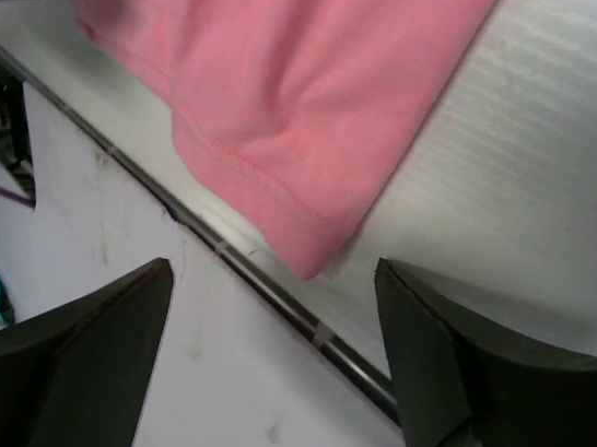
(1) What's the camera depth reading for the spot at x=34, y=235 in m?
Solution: 0.38 meters
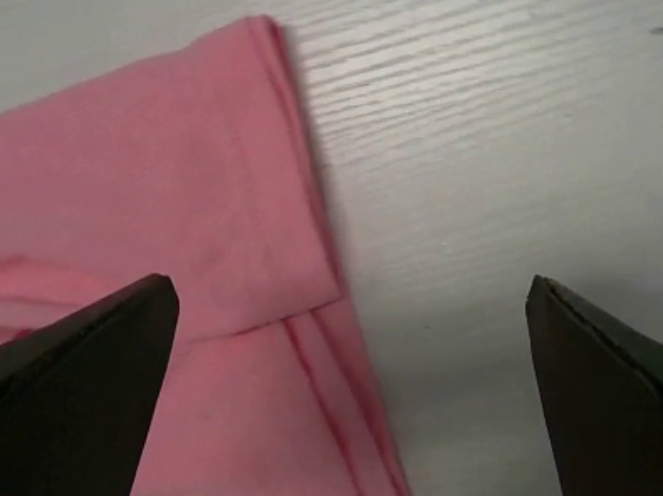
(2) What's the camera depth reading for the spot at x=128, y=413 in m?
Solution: 0.13 meters
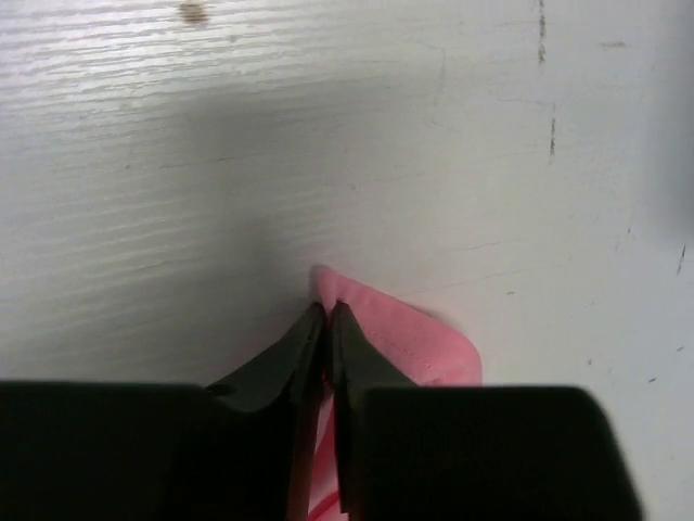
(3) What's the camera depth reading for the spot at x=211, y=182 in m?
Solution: 0.13 meters
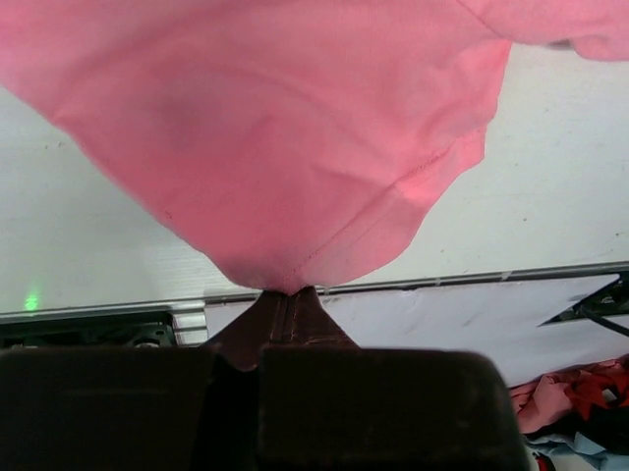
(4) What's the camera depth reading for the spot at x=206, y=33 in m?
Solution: 0.13 meters
